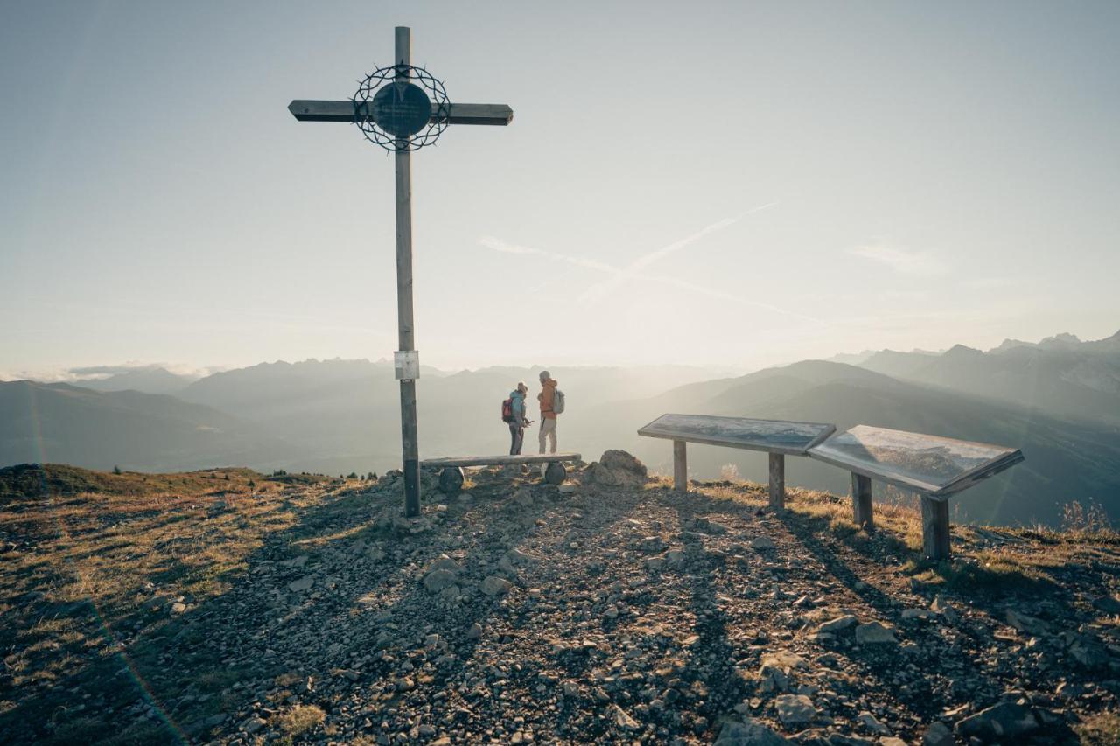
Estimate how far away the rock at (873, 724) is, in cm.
366.0
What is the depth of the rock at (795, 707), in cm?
383.6
